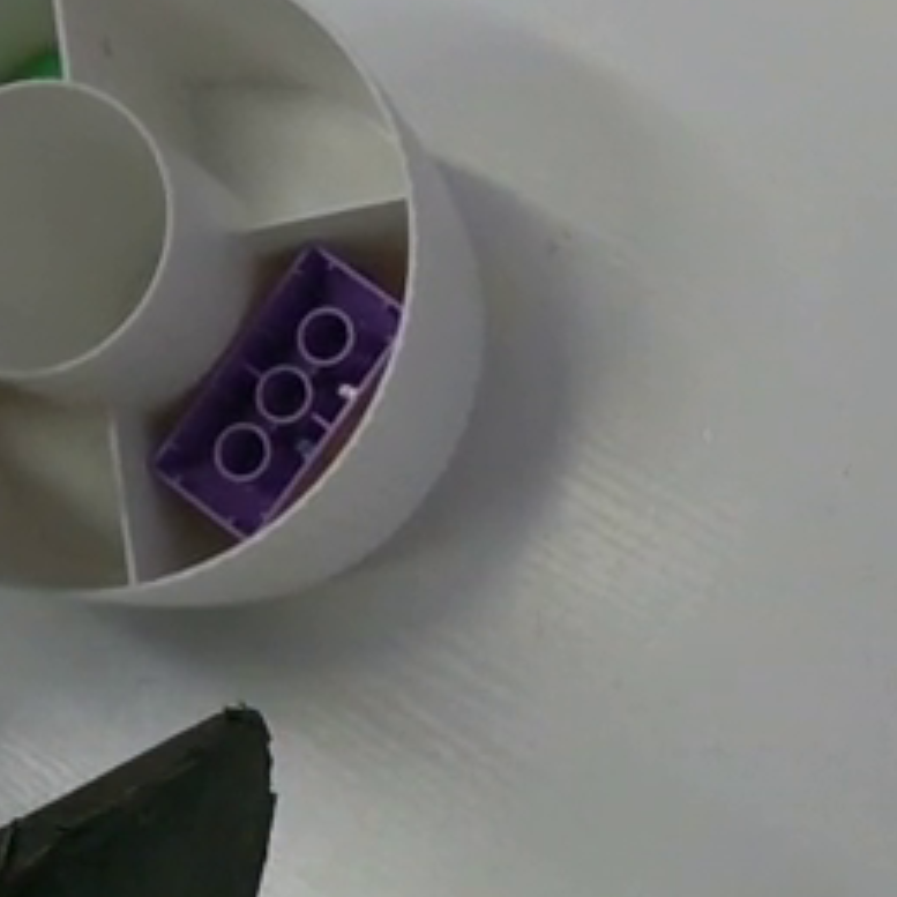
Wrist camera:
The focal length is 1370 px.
- The white bowl @ x=351, y=521 won't move. To reach it, does the purple lego @ x=282, y=386 go up or down in the image? Return JSON.
- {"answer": "down"}
- If we moved the purple lego @ x=282, y=386 instead of the camera, which way sideways would it need to go to be horizontally centred in the photo? Return JSON.
- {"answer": "right"}
